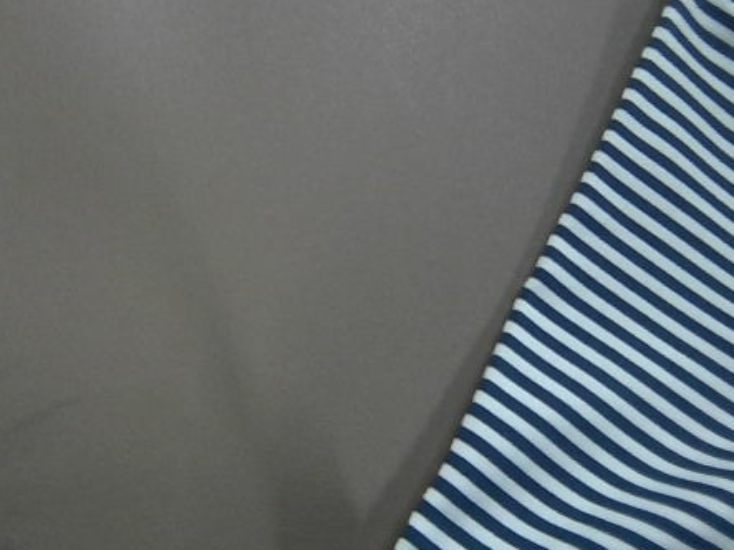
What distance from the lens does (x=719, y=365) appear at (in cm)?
19.9

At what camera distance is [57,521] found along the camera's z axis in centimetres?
16.7

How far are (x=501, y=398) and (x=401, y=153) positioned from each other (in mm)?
65

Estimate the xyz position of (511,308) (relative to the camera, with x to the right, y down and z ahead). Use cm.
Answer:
(3.6, 0.8, 19.5)

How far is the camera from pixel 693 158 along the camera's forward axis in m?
0.21

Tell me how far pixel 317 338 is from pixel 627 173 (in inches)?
3.58

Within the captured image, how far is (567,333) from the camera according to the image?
7.62 inches

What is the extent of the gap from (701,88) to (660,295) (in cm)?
5.8

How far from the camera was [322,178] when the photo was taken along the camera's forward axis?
0.626 ft

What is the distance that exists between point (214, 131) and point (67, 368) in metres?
0.07

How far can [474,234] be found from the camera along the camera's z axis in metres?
0.20

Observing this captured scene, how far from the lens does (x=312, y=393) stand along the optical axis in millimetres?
182

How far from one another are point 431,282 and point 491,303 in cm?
1.6

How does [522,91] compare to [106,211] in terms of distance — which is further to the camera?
[522,91]

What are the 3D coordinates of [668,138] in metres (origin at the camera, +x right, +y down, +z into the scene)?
(0.079, -0.036, 0.205)

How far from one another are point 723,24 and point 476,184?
0.270ft

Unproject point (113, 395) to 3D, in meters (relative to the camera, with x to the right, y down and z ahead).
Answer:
(-0.057, 0.027, 0.173)

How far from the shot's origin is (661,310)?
199 millimetres

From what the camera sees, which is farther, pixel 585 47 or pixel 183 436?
pixel 585 47

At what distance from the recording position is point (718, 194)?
0.21 meters

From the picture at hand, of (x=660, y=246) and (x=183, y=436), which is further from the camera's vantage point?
(x=660, y=246)
